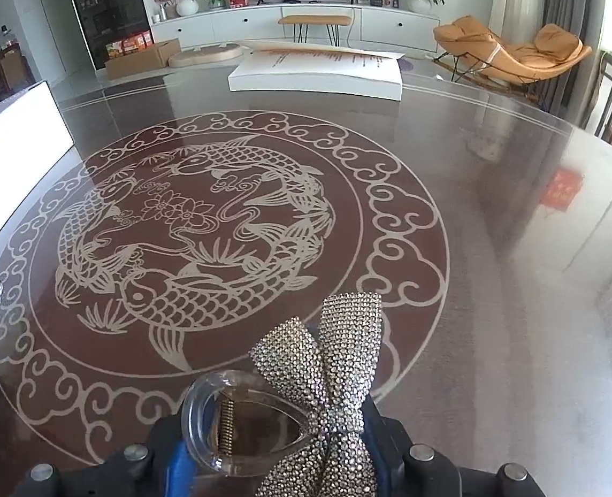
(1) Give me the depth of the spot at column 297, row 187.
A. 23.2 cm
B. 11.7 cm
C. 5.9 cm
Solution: A.
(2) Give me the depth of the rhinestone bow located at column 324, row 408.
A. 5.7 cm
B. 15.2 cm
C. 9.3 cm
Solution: C.
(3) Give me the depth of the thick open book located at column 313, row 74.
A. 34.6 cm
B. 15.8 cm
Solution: A.
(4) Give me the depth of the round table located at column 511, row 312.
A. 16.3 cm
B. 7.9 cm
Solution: A.
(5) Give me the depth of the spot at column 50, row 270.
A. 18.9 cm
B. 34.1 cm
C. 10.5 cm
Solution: A.
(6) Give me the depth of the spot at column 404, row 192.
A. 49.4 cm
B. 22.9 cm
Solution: B.
